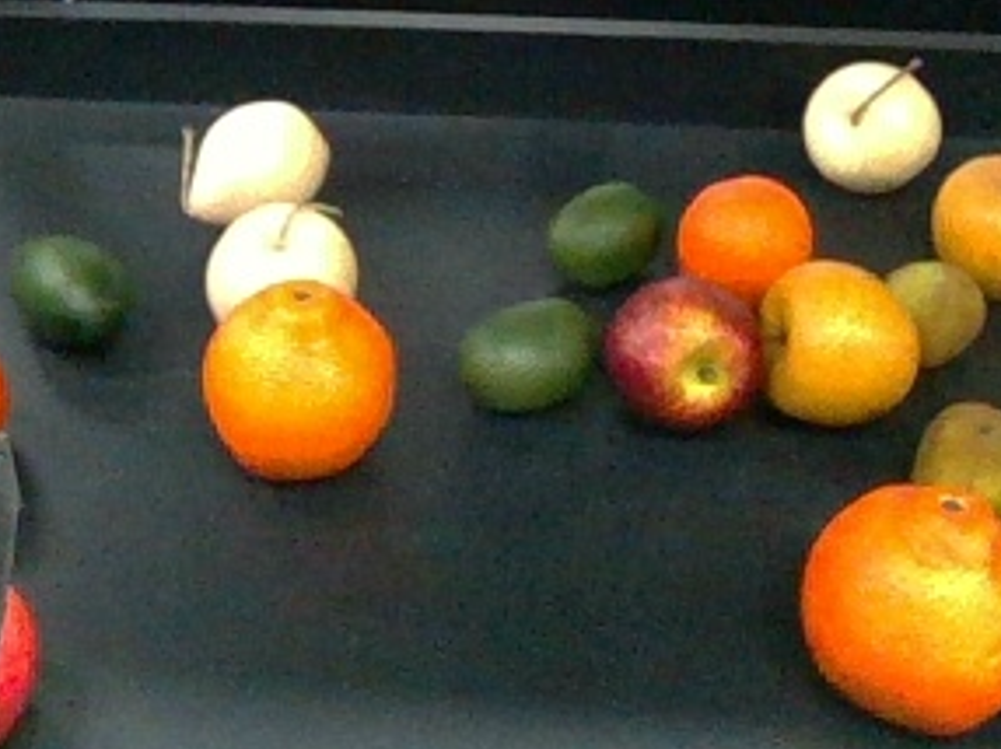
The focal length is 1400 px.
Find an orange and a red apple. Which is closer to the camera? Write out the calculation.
Orange: at (922, 593), depth ≈ 55.2 cm
Red apple: at (680, 348), depth ≈ 71.1 cm
Comparison: 55.2 < 71.1
Answer: orange
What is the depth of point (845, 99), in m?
0.93
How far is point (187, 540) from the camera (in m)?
0.68
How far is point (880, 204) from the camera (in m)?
0.92
